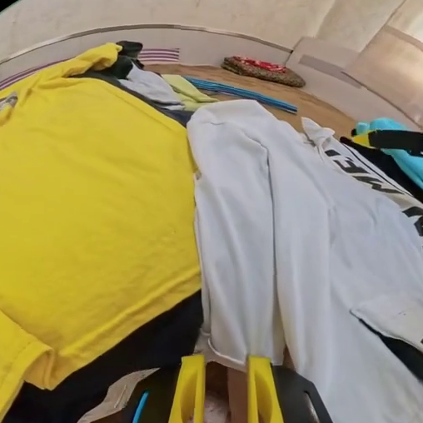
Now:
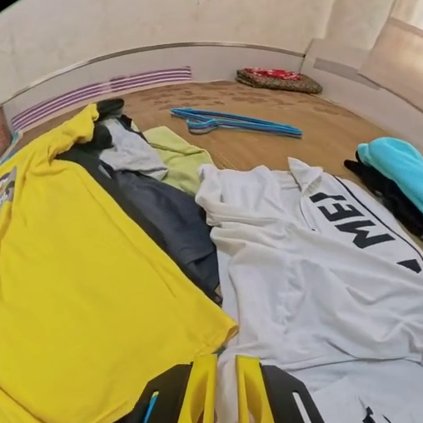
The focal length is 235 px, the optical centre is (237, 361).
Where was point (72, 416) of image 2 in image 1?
[72, 314]
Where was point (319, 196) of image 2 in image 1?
[332, 152]
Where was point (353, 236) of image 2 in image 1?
[369, 186]
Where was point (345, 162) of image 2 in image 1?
[341, 138]
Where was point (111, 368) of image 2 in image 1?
[151, 239]
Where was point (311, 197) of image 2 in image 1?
[326, 152]
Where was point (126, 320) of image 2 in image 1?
[173, 190]
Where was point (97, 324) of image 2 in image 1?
[131, 189]
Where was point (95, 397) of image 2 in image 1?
[117, 281]
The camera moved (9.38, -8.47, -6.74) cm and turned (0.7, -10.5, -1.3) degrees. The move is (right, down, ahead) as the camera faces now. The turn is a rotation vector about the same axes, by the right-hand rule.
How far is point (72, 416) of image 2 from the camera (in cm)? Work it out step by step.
In image 1: (72, 314)
Lens distortion: too large to triangulate
Estimated depth ≈ 20.1 cm
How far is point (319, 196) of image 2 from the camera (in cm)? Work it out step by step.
In image 1: (332, 152)
Lens distortion: too large to triangulate
Estimated depth ≈ 34.7 cm
